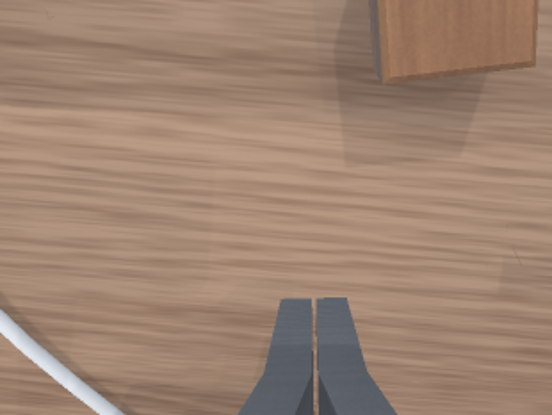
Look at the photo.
Please tell me the depth of the point at <536, 125> as seen from the camera.
I'd say 13.6 centimetres.
How far does the camera sit from the point at <472, 152>?
Roughly 14.1 centimetres.
Find the depth of the point at <93, 278>.
Around 17.1 centimetres.
I need the actual distance from the point at <536, 125> to the point at <266, 323>, not the on-screen one.
It comes to 10.6 centimetres.
Need the farther of the point at <41, 223> and the point at <406, 86> from the camera.
Probably the point at <41, 223>.
